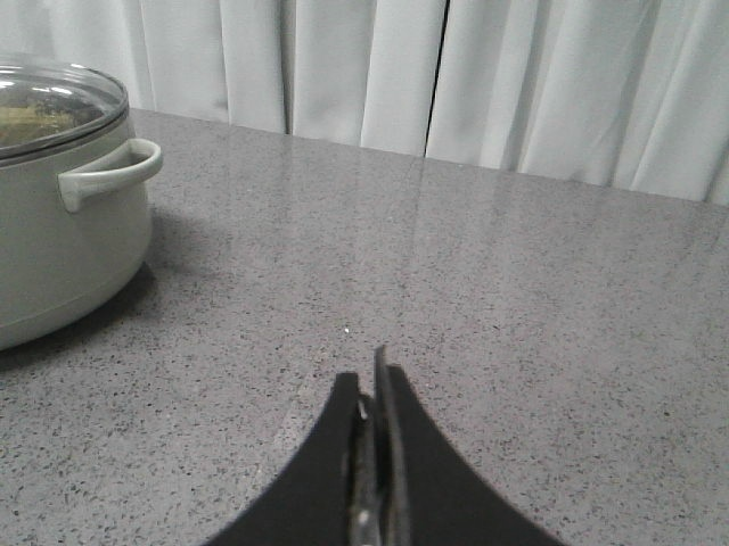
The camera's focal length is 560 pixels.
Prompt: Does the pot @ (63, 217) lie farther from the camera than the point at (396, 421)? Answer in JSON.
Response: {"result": true}

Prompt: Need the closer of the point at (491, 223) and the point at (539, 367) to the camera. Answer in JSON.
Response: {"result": "point at (539, 367)"}

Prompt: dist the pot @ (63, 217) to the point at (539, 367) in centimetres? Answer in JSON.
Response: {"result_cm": 33.0}

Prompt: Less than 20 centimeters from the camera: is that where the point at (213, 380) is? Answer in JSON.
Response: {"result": false}

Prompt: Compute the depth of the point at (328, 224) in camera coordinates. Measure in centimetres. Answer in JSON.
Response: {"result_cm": 56.7}

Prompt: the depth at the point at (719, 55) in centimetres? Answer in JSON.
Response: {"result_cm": 62.0}

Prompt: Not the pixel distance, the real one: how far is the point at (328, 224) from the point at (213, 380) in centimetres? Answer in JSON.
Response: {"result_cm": 24.0}

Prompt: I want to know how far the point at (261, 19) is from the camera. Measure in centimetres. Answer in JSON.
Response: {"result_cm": 72.2}

